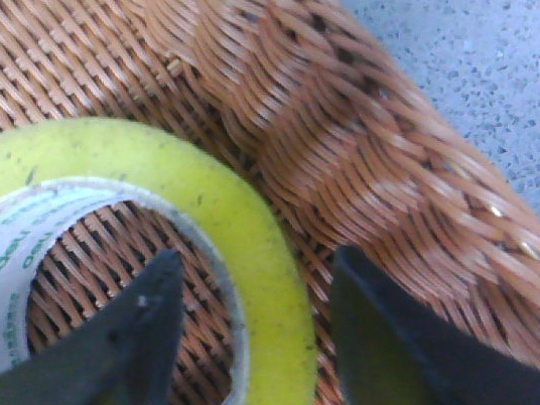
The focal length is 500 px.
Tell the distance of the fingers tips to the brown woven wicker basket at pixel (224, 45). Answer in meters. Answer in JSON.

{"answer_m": 0.072}

